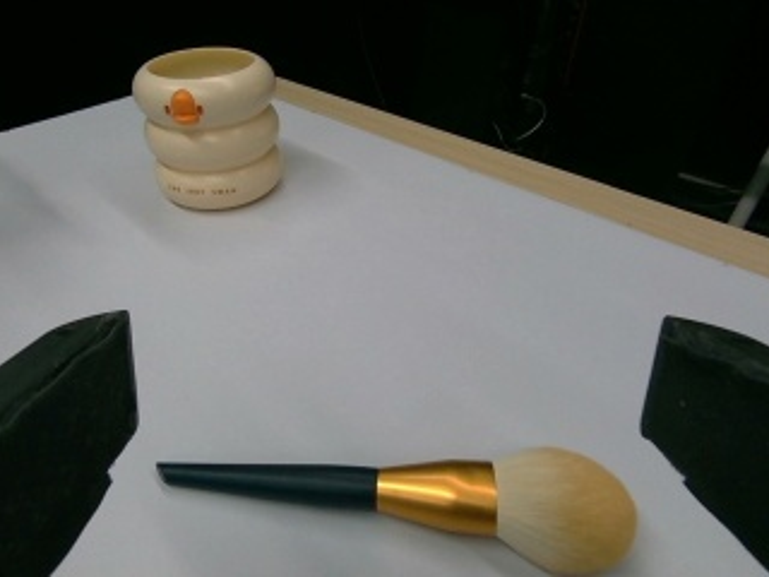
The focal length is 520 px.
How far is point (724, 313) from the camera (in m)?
0.30
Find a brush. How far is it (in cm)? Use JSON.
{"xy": [544, 498], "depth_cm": 18.9}
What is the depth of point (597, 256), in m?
0.34
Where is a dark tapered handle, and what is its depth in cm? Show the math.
Location: (330, 486)
Edges: (159, 471), (374, 489)
Span in pixels = √((374 - 159)² + (489 - 471)²) = 216 px
True span ≈ 9.5 cm
Depth = focal length · true span / span in pixels = 520 · 9.5 / 216 = 22.9 cm
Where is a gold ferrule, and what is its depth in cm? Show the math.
Location: (436, 494)
Edges: (378, 497), (496, 497)
Span in pixels = 496 - 378 = 118 px
True span ≈ 4.5 cm
Depth = focal length · true span / span in pixels = 520 · 4.5 / 118 = 19.8 cm
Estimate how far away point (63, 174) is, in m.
0.47
